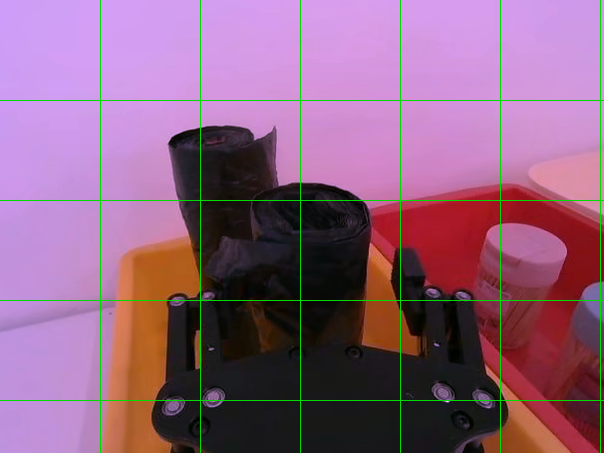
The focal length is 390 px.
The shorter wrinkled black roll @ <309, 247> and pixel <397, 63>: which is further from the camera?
Pixel <397, 63>.
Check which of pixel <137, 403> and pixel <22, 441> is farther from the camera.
Pixel <22, 441>.
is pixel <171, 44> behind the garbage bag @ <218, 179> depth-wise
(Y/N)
Y.
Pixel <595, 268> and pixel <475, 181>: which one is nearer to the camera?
Pixel <595, 268>.
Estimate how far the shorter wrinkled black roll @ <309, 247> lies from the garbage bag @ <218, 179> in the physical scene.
3.7 inches.
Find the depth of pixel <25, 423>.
10.2 inches.
